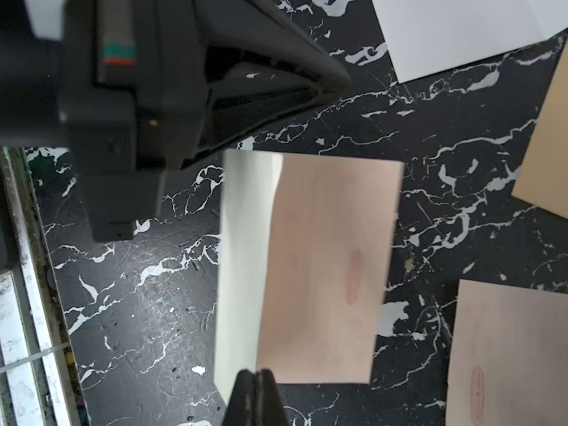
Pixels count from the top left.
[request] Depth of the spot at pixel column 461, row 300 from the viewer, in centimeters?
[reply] 22.9
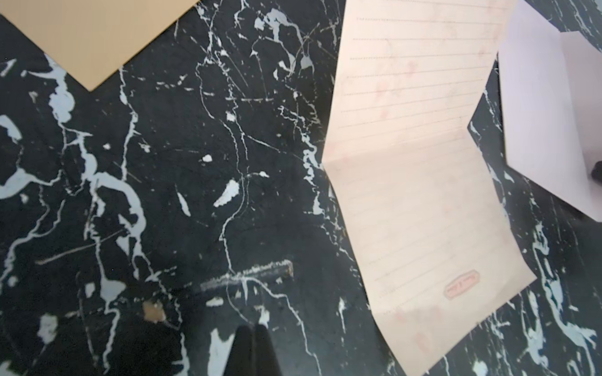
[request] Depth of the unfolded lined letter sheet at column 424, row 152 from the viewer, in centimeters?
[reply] 20.6
